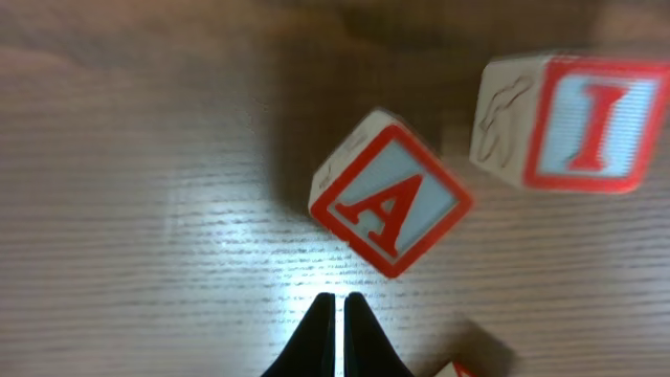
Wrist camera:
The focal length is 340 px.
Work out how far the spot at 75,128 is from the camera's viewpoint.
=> 4.1 in.
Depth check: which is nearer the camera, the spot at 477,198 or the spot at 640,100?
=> The spot at 640,100.
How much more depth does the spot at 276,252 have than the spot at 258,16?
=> 0.9 in.
